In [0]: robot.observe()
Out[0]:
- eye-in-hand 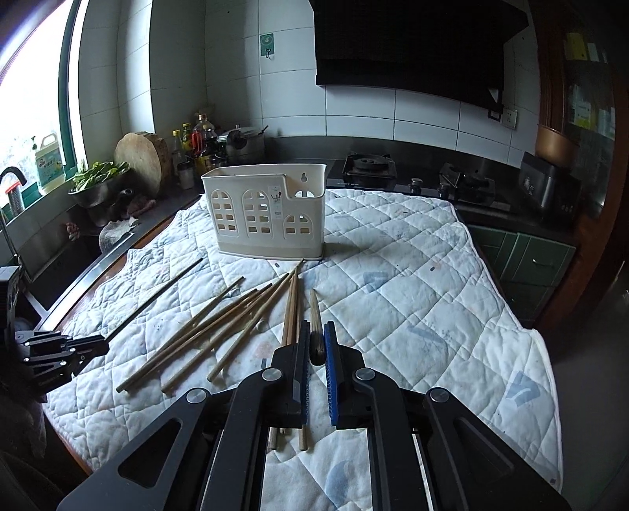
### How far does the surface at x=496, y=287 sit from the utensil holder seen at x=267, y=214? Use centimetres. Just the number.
39.9

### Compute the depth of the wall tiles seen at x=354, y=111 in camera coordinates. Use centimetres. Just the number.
96.4

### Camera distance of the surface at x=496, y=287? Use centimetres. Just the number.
32.7

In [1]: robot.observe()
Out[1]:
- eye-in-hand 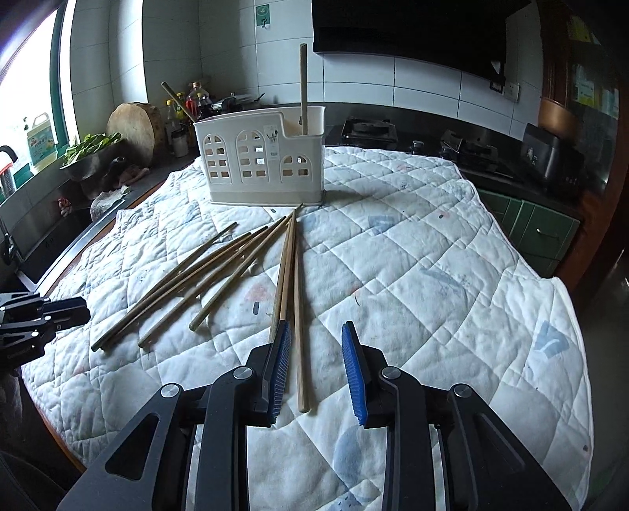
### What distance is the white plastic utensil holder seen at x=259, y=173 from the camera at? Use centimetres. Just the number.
32.6

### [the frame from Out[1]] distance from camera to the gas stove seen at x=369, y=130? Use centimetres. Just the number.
77.1

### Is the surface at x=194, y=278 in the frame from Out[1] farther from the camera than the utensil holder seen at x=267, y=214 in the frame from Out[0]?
No.

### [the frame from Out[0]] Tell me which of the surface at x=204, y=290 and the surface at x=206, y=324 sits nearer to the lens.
surface at x=206, y=324

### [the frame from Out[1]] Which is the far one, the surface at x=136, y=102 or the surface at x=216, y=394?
surface at x=136, y=102

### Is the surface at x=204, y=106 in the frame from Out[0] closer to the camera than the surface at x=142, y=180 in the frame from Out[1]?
No.

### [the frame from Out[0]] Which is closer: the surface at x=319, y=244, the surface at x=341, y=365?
surface at x=341, y=365

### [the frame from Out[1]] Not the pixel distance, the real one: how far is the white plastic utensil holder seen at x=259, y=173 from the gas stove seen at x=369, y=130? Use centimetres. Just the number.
64.3

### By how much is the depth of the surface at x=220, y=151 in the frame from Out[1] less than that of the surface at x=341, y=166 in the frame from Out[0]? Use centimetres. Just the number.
64.8

